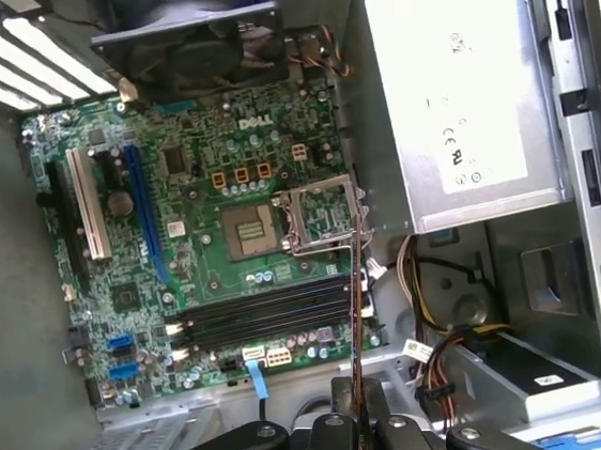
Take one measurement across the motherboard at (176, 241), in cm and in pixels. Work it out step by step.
Physical size ≈ 24.5 cm
Edge pixels: (58, 264), (358, 206)
Size in the image = sqrt((358 - 58)^2 + (264 - 206)^2) = 306 px
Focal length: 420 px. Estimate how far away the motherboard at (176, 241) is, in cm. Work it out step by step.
Depth = focal length * physical size / size in the image = 420 * 24.5 / 306 = 33.6 cm
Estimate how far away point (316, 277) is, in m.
0.342
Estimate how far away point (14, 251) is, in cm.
29.9
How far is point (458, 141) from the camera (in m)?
0.204
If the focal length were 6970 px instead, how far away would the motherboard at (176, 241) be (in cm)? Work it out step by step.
Depth = focal length * physical size / size in the image = 6970 * 24.5 / 306 = 558.1 cm
